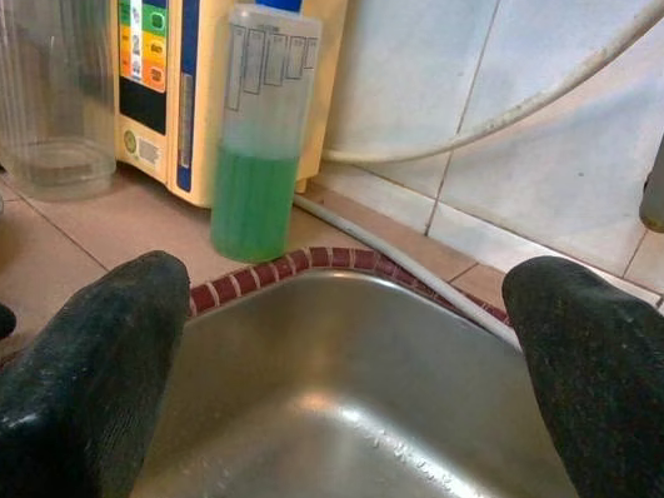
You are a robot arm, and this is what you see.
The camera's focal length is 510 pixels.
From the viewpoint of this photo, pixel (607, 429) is 6.9 centimetres away.
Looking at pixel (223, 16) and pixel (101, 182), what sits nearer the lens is pixel (223, 16).
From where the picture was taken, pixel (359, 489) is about 39.4 centimetres away.
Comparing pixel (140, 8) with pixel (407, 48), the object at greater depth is pixel (407, 48).
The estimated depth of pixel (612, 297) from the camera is 7.6 centimetres.
